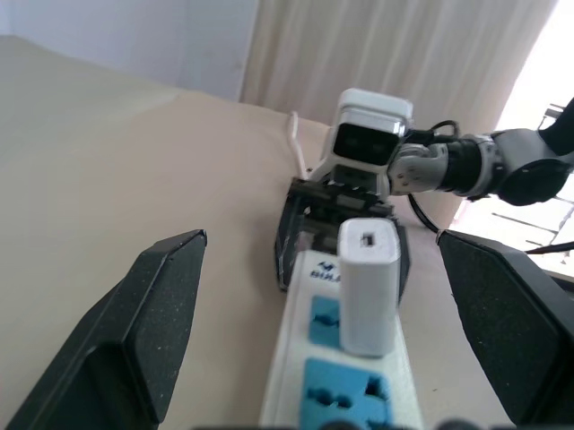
camera depth of the charger located at (367, 286) (mm) = 146
true distance the spot at pixel (508, 286) to the charger located at (367, 286) (mm) = 78
the spot at pixel (444, 95) camera distance (mm) = 1298
